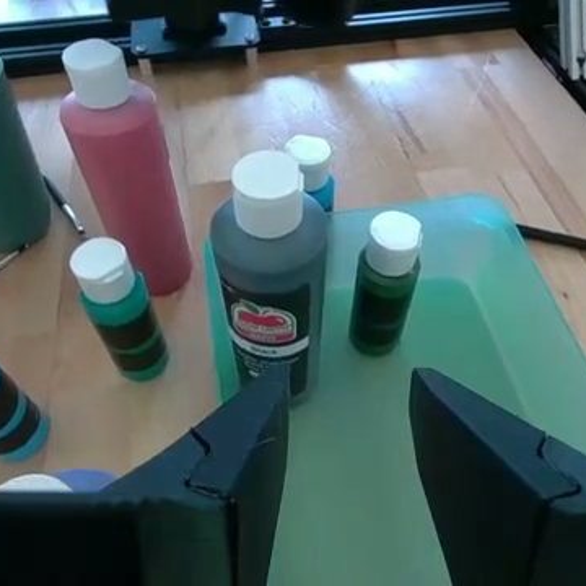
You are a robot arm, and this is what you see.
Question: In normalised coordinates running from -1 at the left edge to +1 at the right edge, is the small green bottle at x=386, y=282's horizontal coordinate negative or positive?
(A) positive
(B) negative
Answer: (A)

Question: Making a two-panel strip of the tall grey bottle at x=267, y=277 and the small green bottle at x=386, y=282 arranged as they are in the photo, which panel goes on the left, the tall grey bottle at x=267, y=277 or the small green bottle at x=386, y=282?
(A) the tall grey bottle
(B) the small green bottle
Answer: (A)

